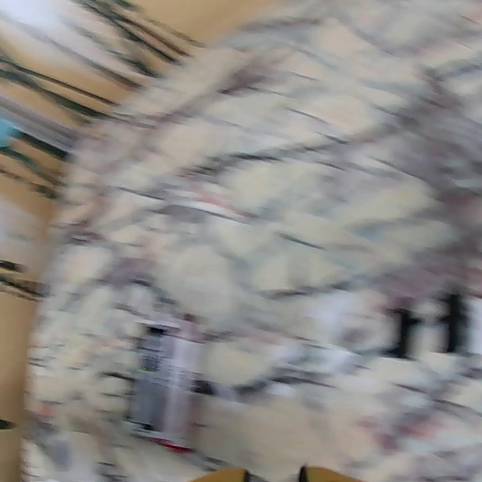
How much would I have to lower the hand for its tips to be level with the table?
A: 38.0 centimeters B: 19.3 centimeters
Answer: B
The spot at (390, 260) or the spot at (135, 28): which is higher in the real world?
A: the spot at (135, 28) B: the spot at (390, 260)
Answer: A
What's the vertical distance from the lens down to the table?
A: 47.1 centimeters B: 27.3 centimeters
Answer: B
